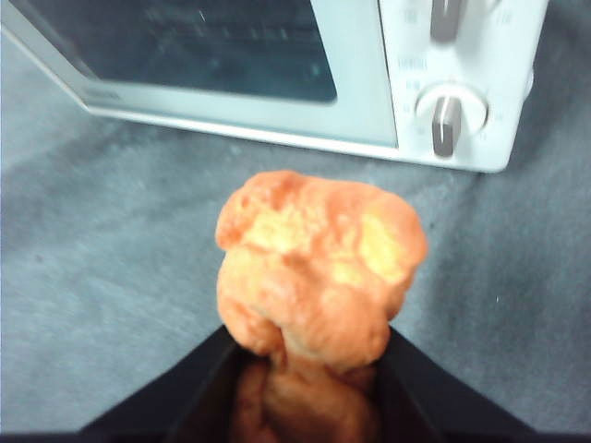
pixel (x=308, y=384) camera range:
9 centimetres.
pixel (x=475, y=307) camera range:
25 centimetres.
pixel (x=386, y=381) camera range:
9 centimetres.
